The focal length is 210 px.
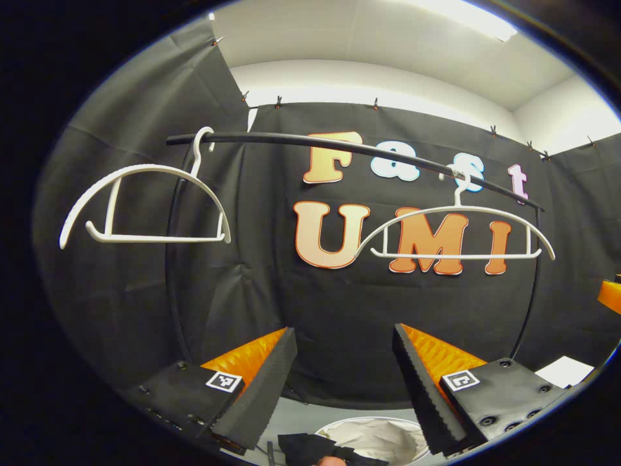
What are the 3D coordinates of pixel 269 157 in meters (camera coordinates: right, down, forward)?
(-0.222, -0.432, 0.980)

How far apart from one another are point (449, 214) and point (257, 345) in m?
0.895

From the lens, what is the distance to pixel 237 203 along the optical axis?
3.163 feet

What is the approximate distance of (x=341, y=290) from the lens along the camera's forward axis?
855 mm

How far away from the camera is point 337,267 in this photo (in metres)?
0.847

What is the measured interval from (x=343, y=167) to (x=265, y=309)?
2.830 ft

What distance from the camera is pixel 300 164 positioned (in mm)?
944

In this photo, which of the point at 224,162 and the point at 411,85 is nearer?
the point at 224,162

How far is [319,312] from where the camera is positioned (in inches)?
34.56

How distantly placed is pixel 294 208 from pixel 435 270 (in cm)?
69.7

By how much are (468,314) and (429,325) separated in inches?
7.82

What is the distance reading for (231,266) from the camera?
91.3 cm

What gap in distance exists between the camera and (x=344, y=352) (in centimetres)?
82.4

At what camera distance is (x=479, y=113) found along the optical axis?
0.934 metres

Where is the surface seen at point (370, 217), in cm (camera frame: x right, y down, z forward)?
(25.1, -7.6, 83.4)

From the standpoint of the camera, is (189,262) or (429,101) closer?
(189,262)
